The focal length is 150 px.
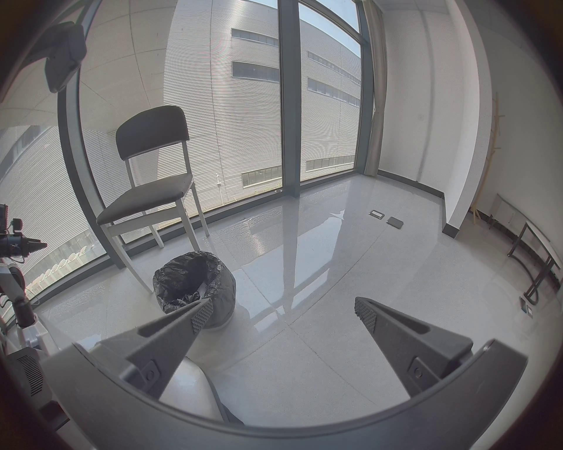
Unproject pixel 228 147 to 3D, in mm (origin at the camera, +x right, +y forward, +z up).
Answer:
(-376, 1004, 566)

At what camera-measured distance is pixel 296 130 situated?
3.582 feet

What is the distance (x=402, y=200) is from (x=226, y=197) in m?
1.800

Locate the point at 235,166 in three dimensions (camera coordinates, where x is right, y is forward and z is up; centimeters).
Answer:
(-34.9, 110.4, 45.4)

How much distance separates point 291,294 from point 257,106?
4.192ft

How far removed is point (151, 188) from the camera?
50.5 cm

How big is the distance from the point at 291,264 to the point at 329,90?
1.848 meters

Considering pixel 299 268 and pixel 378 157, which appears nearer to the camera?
pixel 299 268

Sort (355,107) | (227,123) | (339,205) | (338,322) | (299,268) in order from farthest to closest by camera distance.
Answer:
(355,107)
(339,205)
(227,123)
(299,268)
(338,322)

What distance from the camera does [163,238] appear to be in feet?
2.890

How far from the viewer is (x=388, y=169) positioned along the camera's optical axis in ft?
6.616

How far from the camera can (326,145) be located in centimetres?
163.9

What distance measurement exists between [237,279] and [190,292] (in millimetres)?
250

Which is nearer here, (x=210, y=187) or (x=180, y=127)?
(x=180, y=127)

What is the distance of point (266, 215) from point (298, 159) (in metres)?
0.555

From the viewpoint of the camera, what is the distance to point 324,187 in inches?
64.85

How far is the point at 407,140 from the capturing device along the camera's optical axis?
5.250ft

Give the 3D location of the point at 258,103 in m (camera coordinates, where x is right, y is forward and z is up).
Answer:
(-0.167, 0.965, 0.928)

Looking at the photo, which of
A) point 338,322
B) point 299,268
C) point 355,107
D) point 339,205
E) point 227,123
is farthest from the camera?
point 355,107

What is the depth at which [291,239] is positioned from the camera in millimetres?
925

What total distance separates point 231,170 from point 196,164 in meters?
0.271

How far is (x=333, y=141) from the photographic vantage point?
167.4 centimetres

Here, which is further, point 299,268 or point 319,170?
point 319,170
